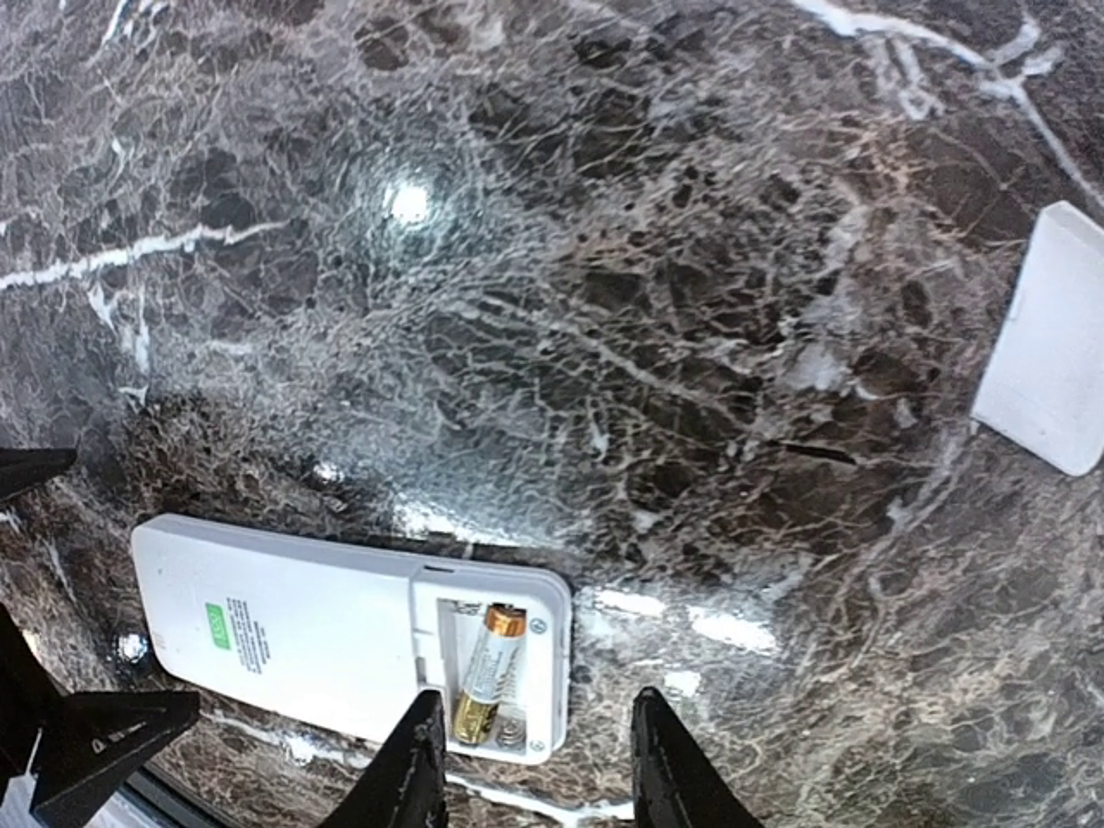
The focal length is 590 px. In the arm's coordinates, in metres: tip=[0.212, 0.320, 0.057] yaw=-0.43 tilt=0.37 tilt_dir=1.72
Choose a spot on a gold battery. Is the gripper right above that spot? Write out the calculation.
Gold battery: pixel (504, 621)
Spot straight below the gripper: (574, 615)
Gap right in the image ≈ -0.015 m
Gap up in the image ≈ 0.000 m
Image right, in the arm's axes = (cos(yaw), sin(yaw)) = (cos(-0.43), sin(-0.43)) = (0.909, -0.417)
Image up, in the arm's axes = (-sin(yaw), cos(yaw)) = (0.417, 0.909)
Move = gap right × image right + gap up × image up = -0.015 × (0.909, -0.417) + 0.000 × (0.417, 0.909) = (-0.014, 0.006) m
Target = tip + move = (0.212, 0.320) + (-0.014, 0.006) = (0.198, 0.326) m
Distance to move = √((-0.014)² + 0.006²) = 0.015 m
Lined up (within 0.02 m)? 0.015 < 0.02, so yes
